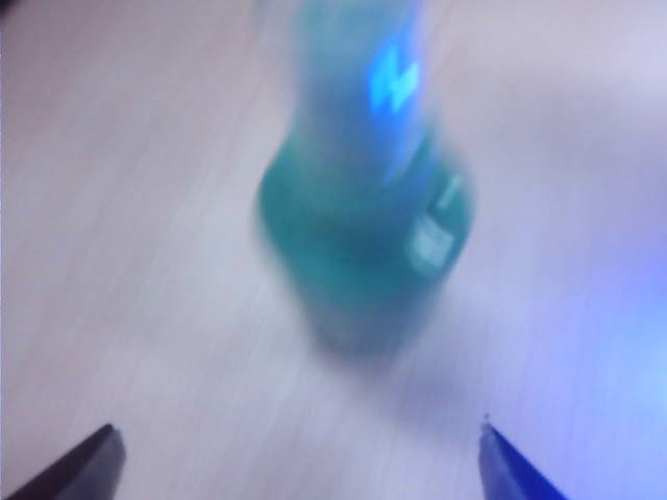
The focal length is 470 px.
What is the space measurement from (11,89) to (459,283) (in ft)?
0.705

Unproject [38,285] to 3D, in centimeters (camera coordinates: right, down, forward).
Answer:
(-11.2, 1.3, 17.5)

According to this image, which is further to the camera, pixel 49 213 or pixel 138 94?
pixel 138 94

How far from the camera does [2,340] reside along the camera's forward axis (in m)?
0.167

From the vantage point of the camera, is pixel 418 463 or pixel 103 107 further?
pixel 103 107

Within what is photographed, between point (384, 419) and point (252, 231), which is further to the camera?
point (252, 231)

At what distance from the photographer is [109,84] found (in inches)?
8.40

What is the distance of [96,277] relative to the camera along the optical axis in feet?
0.573

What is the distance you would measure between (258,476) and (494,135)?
0.503ft

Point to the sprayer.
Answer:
(360, 234)

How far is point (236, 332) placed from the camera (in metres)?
0.164

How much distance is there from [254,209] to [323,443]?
8.8 cm

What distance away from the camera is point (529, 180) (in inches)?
7.24

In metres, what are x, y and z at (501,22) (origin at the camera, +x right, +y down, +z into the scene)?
(0.074, -0.106, 0.221)

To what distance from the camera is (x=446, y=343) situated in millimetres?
159

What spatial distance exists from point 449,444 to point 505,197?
0.092m

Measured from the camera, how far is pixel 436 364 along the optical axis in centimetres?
15.7

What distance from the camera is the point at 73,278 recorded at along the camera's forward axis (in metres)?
0.175
